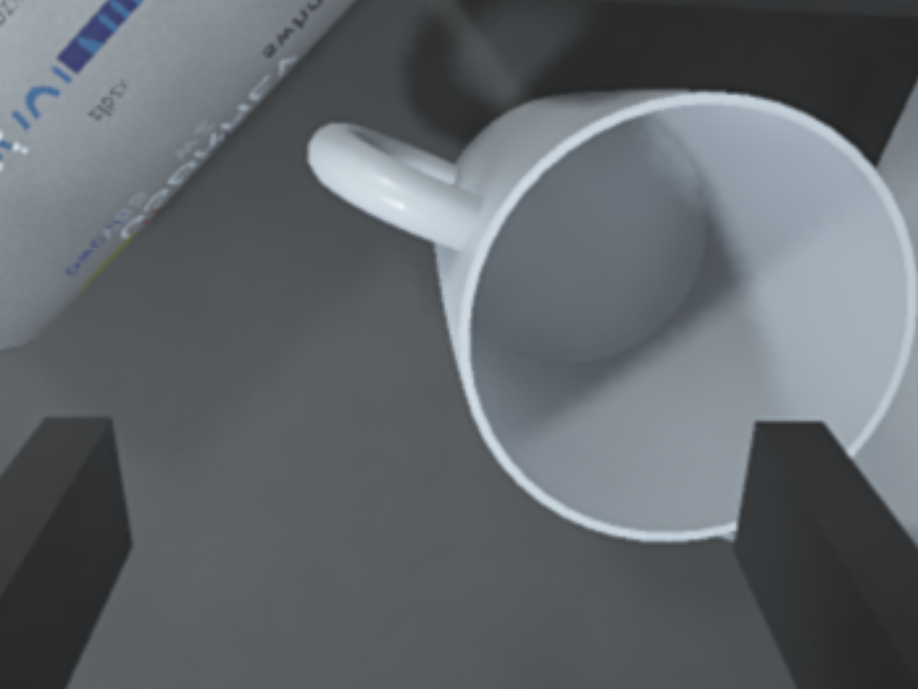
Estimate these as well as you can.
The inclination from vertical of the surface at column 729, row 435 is 2 deg.
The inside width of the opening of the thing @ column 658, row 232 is 70 millimetres.
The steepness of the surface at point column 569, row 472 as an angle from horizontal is 89 deg.
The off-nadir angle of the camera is 20 deg.
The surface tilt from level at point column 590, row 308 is 0 deg.
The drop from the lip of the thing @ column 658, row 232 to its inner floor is 75 millimetres.
